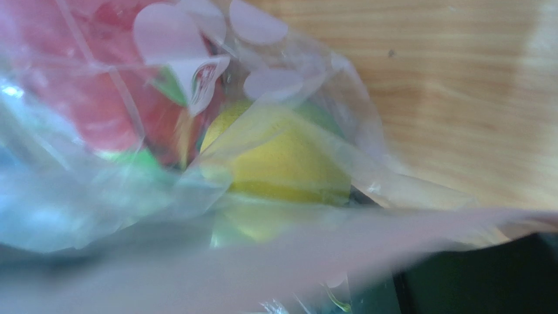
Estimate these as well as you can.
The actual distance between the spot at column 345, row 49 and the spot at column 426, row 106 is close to 5 cm.
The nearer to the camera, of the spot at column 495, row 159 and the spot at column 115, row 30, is the spot at column 495, row 159.
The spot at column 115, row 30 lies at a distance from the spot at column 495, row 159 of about 21 cm.
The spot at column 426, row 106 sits 13 cm from the camera.
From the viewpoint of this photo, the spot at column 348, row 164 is 15 cm away.
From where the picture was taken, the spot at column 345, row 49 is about 13 cm away.
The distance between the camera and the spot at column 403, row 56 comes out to 12 cm.
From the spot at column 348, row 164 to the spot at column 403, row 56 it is 6 cm.
